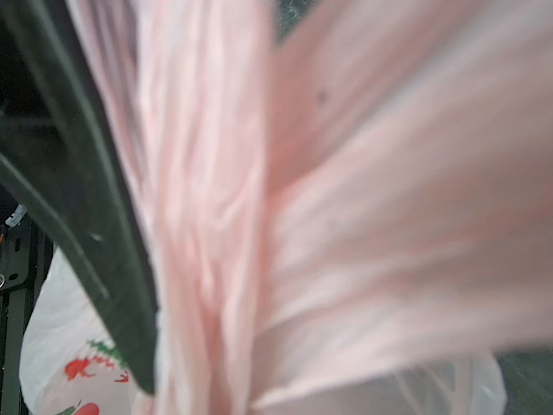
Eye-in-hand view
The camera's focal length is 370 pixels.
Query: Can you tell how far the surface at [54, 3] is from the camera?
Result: roughly 4.9 centimetres
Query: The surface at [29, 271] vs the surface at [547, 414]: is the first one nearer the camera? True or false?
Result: false
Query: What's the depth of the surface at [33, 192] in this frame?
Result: roughly 6.0 centimetres
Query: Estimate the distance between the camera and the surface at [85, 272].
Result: roughly 5.9 centimetres
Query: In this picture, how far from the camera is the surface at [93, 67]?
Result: roughly 5.1 centimetres
